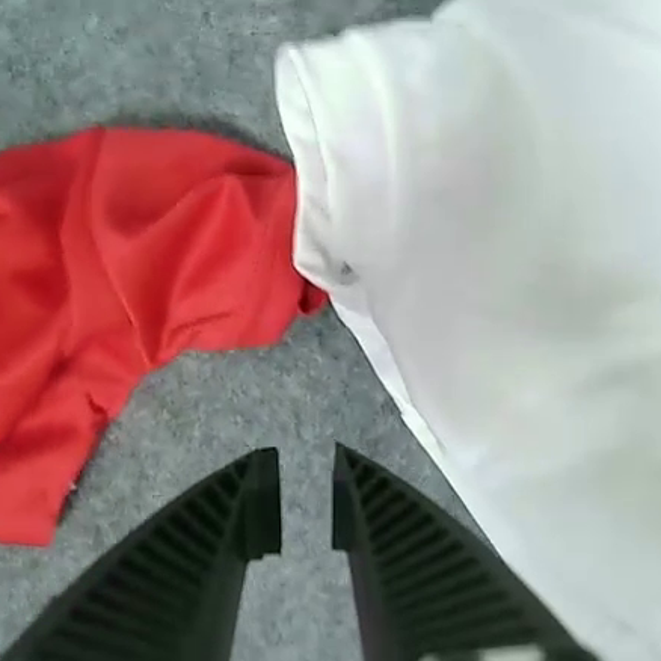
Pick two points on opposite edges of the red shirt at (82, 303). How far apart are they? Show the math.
True size ≈ 11.1 cm
Edges: (82, 132), (82, 470)
Apparent size = 470 − 132 = 338 px
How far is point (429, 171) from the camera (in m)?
0.219
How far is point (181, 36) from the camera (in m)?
0.239
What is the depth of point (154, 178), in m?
0.204
